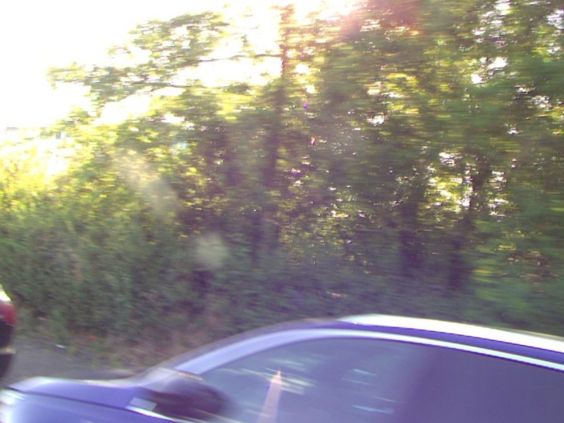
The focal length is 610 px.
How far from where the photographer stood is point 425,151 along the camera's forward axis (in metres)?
5.91

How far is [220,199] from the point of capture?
902cm

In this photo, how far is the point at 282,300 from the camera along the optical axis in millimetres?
6659

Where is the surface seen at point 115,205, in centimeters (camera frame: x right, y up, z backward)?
(-223, 7, -824)

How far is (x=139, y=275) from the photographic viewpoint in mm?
7753

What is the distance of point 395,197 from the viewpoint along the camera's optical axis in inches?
260

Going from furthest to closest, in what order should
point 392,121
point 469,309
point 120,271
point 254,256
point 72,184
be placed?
point 72,184, point 254,256, point 120,271, point 392,121, point 469,309

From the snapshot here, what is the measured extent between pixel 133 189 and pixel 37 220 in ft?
5.08

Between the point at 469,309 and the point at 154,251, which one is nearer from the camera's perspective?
the point at 469,309

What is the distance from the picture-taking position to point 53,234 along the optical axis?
8.71m

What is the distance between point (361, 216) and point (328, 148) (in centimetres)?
85

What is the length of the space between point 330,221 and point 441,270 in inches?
64.3

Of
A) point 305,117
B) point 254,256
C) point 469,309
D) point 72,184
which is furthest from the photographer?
point 72,184

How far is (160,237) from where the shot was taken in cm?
793

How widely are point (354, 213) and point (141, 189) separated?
3.71 m

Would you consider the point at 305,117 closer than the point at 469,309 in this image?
No

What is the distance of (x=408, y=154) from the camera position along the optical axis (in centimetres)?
622

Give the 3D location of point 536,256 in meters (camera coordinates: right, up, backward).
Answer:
(2.62, -0.44, -6.27)

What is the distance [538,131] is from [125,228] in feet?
19.3

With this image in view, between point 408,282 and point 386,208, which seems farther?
point 408,282

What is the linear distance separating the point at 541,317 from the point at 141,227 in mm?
4962

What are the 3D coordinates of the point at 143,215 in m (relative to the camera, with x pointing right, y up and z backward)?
(-2.08, -0.06, -9.20)

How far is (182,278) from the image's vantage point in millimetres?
7623
